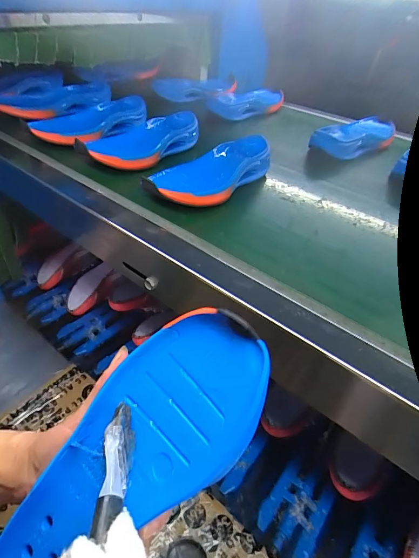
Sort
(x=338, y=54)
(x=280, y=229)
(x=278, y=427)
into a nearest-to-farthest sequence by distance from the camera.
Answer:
1. (x=280, y=229)
2. (x=278, y=427)
3. (x=338, y=54)

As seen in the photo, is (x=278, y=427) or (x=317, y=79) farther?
(x=317, y=79)

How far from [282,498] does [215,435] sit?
1.539ft

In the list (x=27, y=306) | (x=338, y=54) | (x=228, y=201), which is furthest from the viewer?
(x=338, y=54)

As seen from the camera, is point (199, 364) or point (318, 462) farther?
point (318, 462)

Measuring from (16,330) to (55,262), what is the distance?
219 millimetres

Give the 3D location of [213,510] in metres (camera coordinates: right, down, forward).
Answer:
(0.005, 0.353, 0.513)

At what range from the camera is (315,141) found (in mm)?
604

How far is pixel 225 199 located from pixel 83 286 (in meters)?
0.528

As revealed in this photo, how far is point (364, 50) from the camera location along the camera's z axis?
1348 mm

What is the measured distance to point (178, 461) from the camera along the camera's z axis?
0.692 feet

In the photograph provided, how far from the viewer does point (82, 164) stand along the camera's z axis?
21.33 inches

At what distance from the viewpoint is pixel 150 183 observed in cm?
42.3

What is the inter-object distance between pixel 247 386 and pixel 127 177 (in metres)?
0.421

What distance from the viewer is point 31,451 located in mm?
255

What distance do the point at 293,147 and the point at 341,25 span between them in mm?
910

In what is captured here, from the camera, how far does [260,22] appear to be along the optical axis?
1034 mm

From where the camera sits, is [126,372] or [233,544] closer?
[126,372]

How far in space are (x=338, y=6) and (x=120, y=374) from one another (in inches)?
54.72

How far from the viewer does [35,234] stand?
1049mm

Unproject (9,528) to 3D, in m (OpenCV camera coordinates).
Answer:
(-0.133, 0.166, 0.223)

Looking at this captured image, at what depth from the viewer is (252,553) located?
18.87 inches

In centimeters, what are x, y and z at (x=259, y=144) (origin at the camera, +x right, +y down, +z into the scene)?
(8.3, -22.0, 55.0)
